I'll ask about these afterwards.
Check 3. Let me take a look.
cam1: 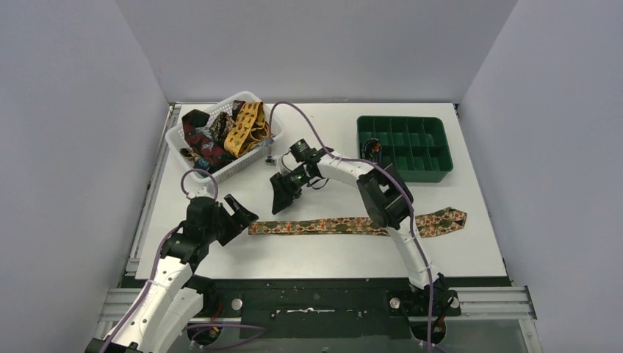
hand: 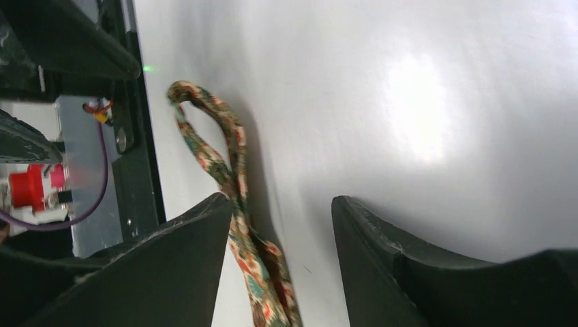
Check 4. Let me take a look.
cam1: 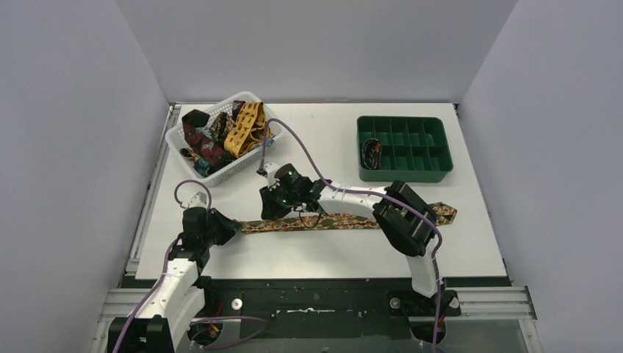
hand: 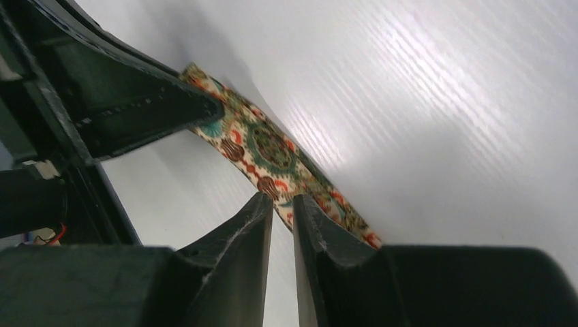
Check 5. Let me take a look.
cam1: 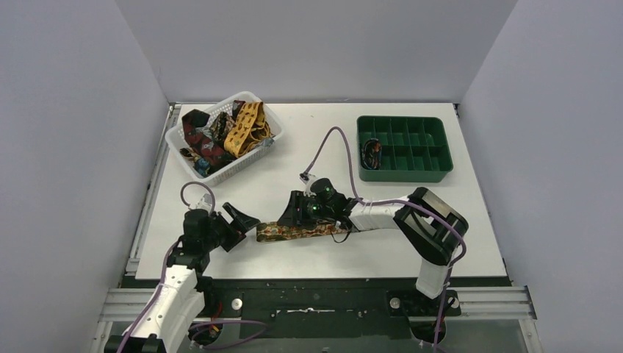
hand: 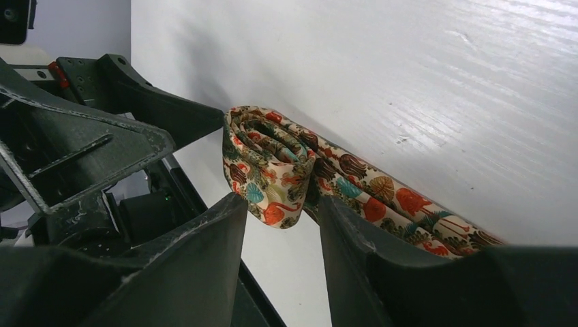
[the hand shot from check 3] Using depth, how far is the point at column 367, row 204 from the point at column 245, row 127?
I'd say 10.0 cm.
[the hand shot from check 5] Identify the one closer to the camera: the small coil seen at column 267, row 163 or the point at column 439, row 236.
The point at column 439, row 236 is closest.
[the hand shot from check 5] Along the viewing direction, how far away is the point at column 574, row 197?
The depth is 9.9 cm.
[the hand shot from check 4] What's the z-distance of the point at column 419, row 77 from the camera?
16.0 cm or so.
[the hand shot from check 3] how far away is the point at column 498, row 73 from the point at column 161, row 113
About 28.3 cm apart.
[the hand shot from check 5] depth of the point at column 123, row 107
25.3 cm.
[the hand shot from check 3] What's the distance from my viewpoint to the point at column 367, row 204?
Its depth is about 13.9 cm.
